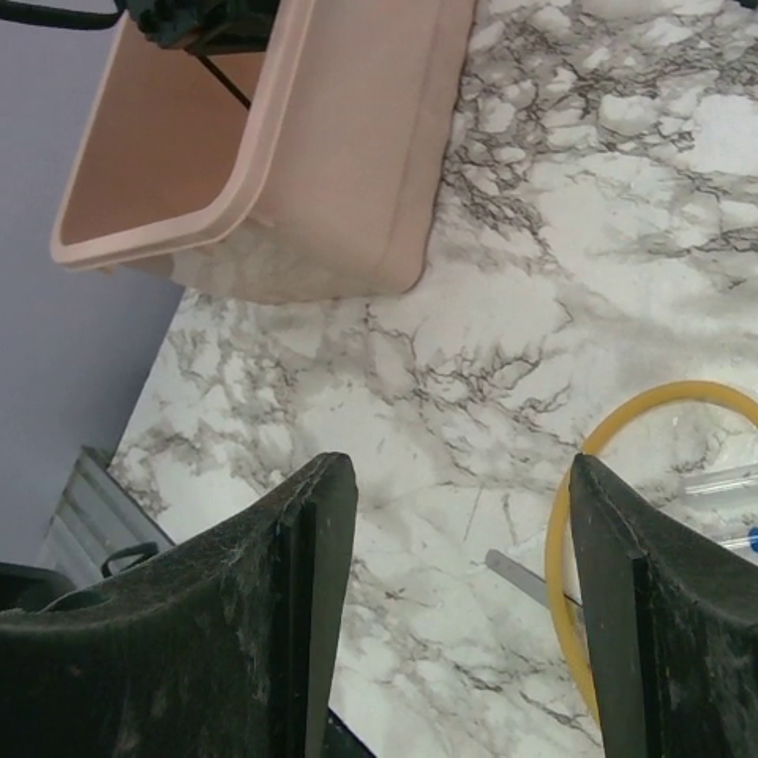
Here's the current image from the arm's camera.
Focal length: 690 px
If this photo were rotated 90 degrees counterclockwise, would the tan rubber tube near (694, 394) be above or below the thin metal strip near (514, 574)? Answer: Above.
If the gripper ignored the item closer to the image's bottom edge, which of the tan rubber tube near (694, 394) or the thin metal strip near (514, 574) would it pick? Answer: The tan rubber tube.
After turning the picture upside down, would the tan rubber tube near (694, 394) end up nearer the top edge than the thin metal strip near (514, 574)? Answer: No.
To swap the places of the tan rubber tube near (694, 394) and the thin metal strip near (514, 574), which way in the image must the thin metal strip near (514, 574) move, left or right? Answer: Right.
